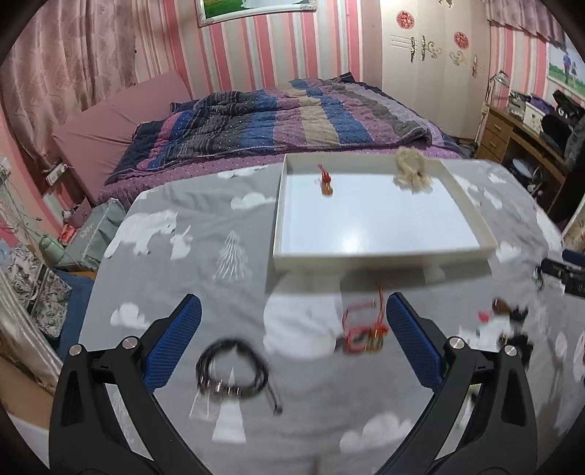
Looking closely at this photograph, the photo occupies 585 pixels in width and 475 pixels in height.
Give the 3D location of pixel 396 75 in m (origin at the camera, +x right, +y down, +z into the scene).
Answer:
(1.072, -1.632, 1.724)

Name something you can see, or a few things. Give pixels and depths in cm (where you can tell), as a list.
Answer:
- red string bracelet (364, 329)
- small red-and-amber charm (325, 183): 38.8 cm
- striped quilt (278, 121): 123.7 cm
- white tray (380, 256): 24.6 cm
- black cord bracelet (234, 380)

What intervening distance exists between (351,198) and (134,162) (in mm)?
1377

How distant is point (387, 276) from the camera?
26.3 centimetres

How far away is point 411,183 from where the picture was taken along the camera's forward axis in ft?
1.27

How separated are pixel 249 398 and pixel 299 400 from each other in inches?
1.95

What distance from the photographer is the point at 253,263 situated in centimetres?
29.2

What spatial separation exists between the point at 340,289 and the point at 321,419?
0.492ft

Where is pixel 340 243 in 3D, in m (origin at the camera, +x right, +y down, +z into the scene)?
(0.066, 0.014, 0.302)

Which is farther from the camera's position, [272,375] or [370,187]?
[370,187]

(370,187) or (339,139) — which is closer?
(370,187)

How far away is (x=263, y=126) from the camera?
1.20m

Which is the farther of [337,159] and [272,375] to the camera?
[337,159]

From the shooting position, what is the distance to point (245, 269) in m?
0.29

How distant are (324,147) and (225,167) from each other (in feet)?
1.59

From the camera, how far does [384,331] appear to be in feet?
0.71

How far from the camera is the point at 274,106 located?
141.3 centimetres

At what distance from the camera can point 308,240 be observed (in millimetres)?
311
